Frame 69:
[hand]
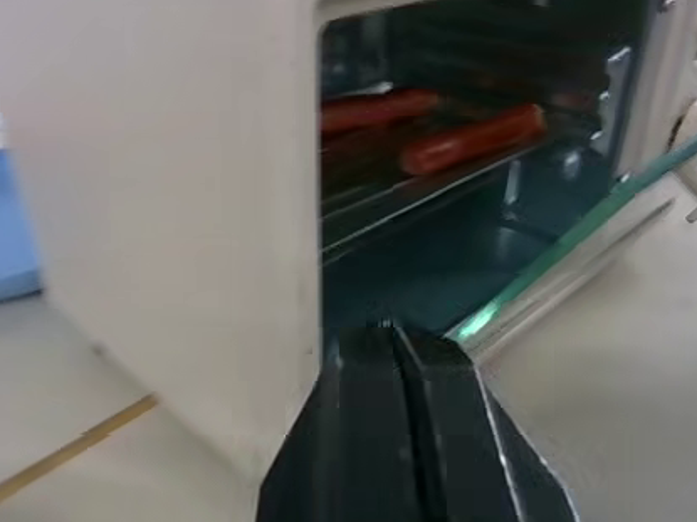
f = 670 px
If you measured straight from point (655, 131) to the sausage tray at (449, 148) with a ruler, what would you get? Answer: 109mm
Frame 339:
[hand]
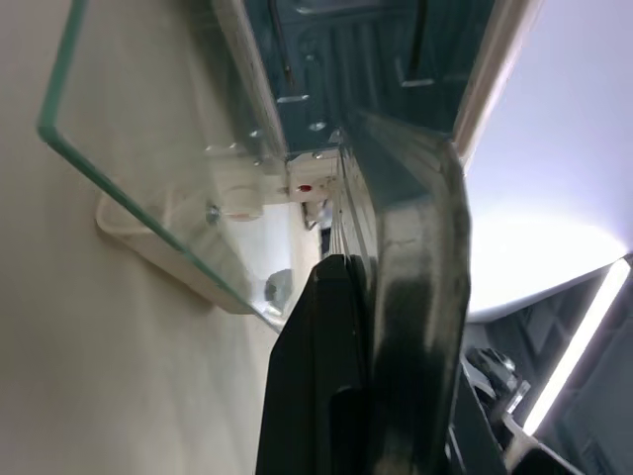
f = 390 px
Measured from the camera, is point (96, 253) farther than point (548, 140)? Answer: no
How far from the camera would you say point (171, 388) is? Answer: 177mm
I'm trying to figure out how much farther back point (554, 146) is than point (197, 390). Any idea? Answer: 652mm
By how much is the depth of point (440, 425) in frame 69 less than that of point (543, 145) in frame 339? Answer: 786mm
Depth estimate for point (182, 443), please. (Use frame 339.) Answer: 182mm
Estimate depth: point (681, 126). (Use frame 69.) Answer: 347mm
